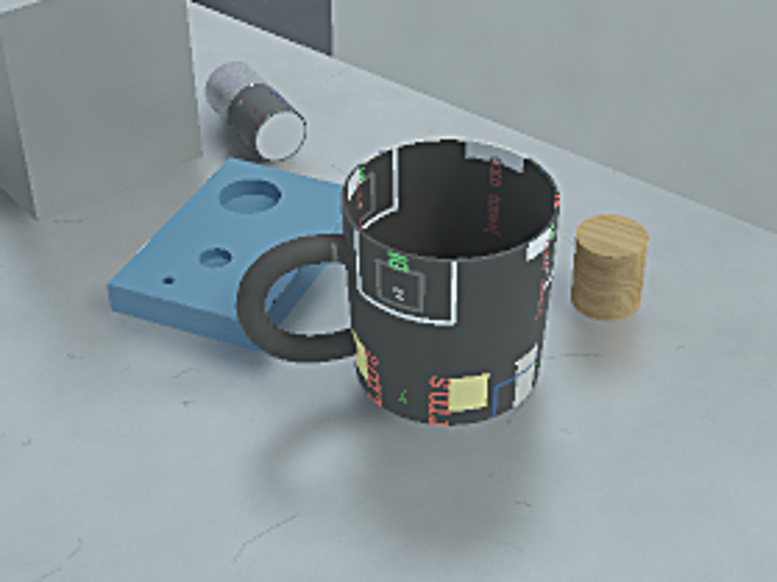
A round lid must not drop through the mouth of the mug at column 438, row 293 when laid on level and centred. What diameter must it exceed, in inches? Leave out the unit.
2.8

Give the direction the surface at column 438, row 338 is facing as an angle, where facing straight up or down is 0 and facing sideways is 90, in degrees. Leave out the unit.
88

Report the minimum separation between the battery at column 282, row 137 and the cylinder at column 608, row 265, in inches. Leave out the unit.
5.8

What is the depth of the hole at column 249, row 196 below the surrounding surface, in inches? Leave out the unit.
0.3

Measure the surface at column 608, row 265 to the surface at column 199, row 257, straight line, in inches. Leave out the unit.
6.2

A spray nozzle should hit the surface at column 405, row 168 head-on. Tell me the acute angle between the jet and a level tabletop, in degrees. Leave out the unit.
1

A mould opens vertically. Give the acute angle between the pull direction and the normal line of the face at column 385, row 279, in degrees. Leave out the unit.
88

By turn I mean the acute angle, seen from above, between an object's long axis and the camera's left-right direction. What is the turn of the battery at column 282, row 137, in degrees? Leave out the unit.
59

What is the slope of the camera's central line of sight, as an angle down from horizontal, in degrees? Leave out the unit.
38

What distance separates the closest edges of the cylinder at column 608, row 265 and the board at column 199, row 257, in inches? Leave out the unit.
3.8

